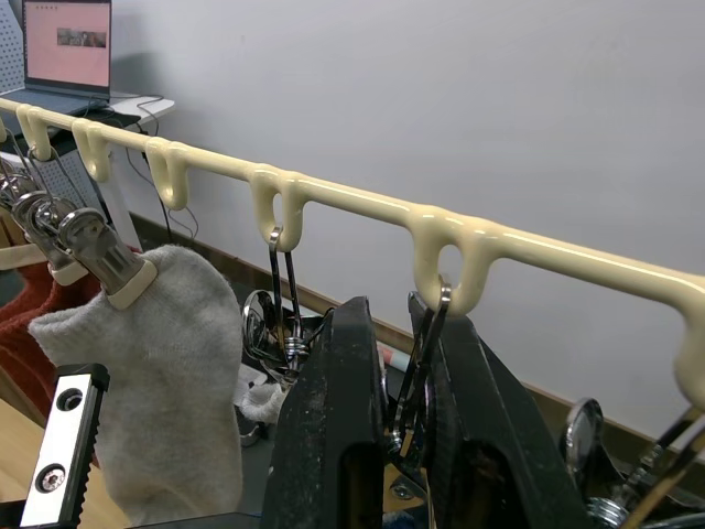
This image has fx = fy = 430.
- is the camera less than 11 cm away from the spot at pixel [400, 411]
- Yes
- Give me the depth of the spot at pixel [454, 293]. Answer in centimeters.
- Approximately 7.7 cm.
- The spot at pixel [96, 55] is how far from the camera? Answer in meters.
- It's roughly 0.993 m from the lens.
